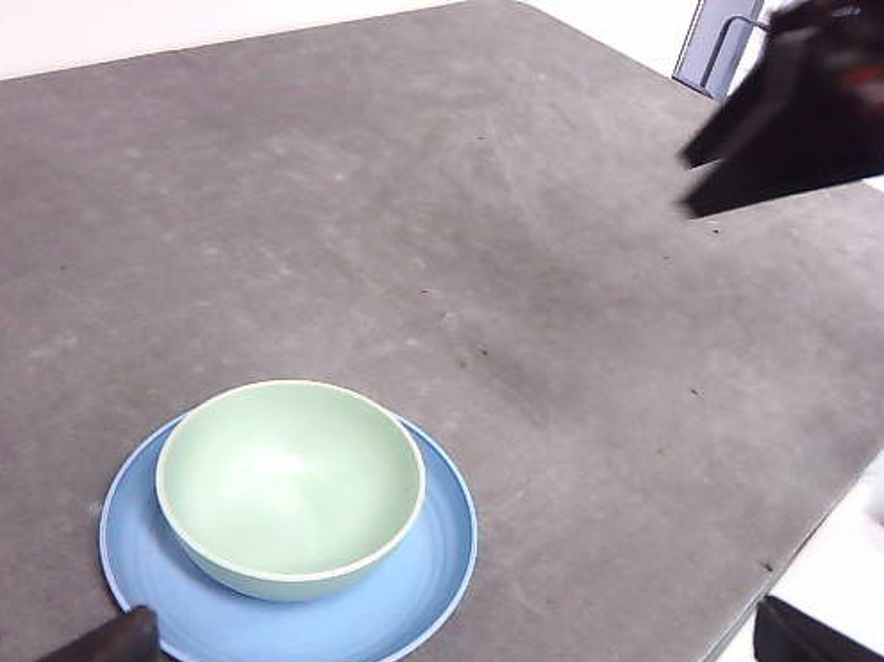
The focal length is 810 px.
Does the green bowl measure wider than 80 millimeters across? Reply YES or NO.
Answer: YES
